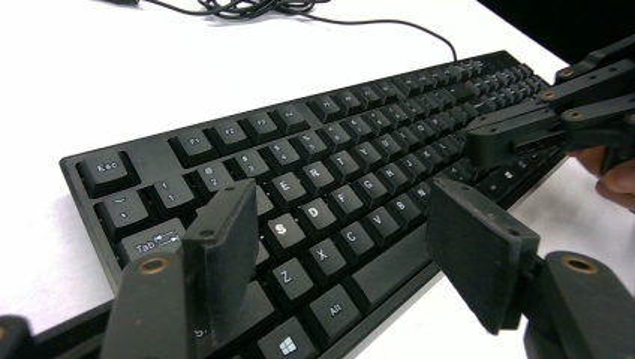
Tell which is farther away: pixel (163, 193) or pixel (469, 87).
Pixel (469, 87) lies farther out.

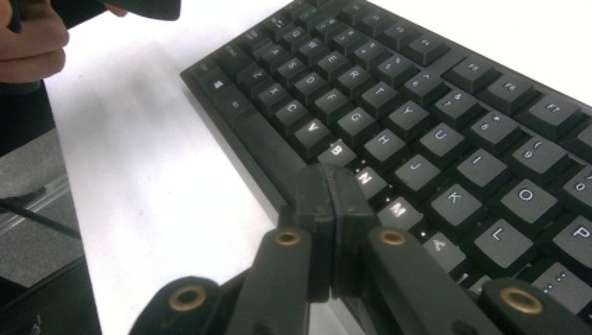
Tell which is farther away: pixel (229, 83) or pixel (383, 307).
Pixel (229, 83) lies farther out.

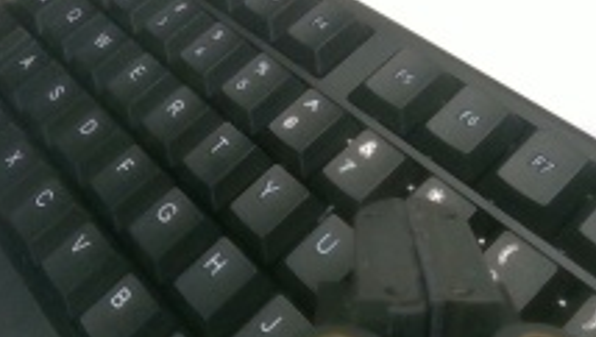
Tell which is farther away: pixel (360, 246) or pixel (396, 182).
Pixel (396, 182) lies farther out.

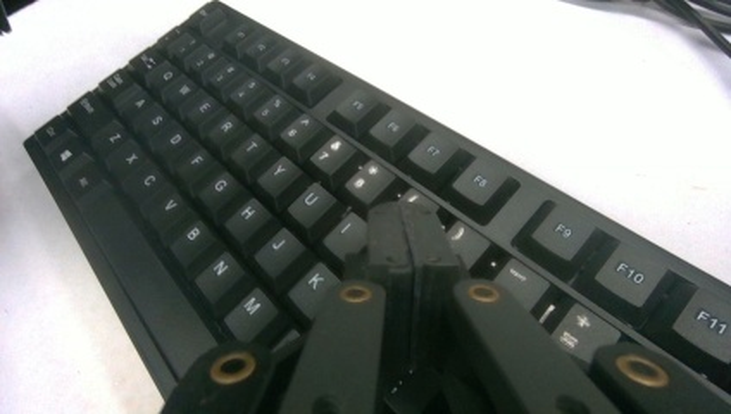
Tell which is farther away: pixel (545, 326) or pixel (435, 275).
Pixel (545, 326) lies farther out.

